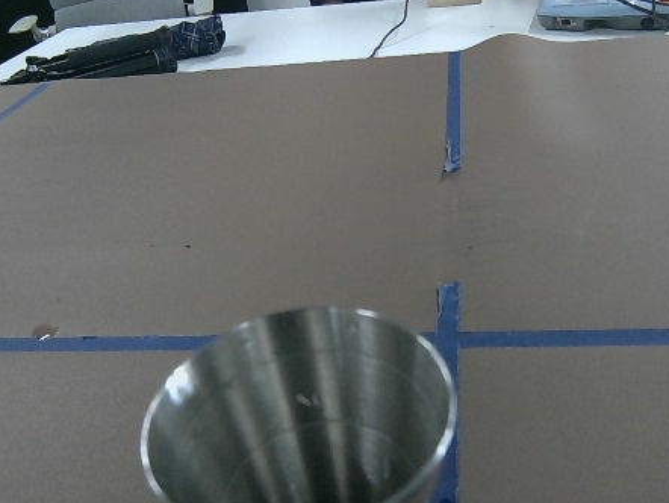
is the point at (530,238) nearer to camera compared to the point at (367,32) Yes.
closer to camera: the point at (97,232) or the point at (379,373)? point at (379,373)
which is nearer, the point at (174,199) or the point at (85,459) point at (85,459)
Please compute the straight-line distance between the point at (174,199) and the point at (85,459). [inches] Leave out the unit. 8.3
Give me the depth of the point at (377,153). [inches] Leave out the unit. 18.3
